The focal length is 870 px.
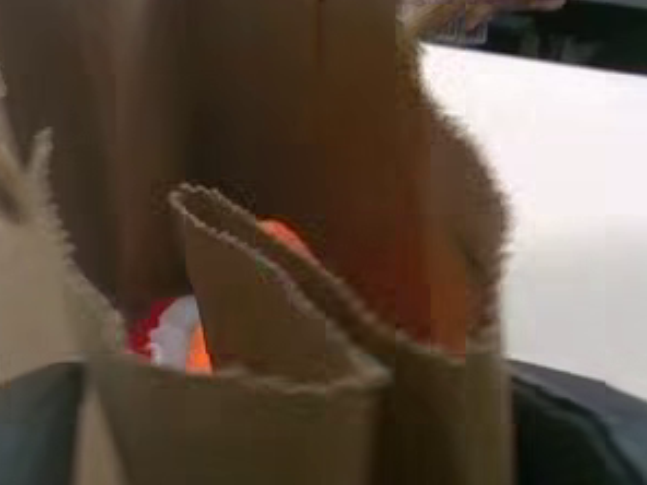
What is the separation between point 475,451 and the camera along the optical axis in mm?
74

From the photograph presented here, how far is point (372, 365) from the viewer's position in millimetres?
74

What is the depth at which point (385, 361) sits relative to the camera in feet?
0.24

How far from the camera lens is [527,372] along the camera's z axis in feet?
0.27

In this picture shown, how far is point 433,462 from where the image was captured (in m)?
0.07

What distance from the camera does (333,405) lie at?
0.233 feet

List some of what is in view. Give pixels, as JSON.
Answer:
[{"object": "orange toy", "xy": [289, 237]}, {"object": "red toy", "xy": [158, 328]}]
